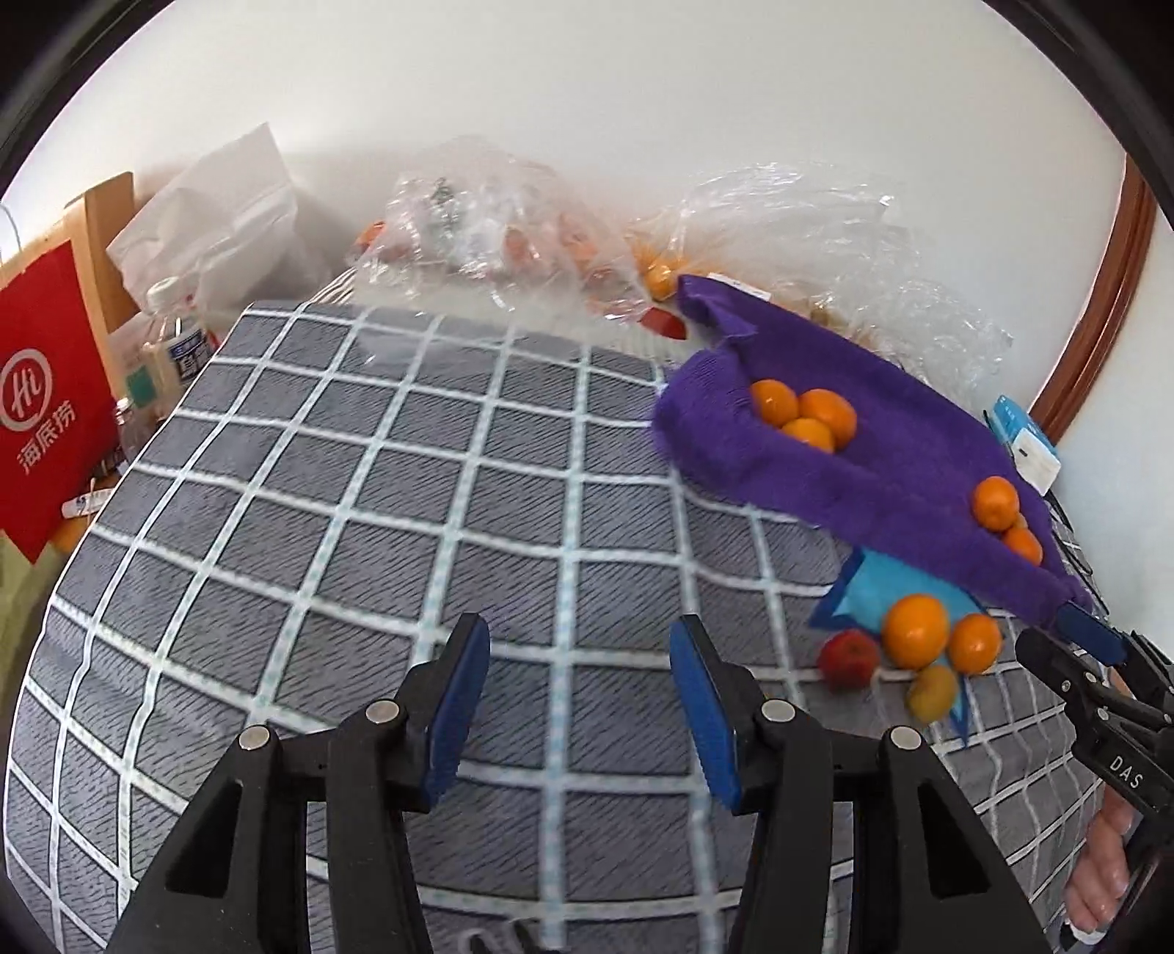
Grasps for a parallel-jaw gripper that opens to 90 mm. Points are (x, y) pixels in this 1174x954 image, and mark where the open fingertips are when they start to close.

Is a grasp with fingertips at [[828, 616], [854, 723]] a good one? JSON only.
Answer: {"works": true}

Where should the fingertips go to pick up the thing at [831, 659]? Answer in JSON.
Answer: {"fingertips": [[813, 619], [868, 715]]}

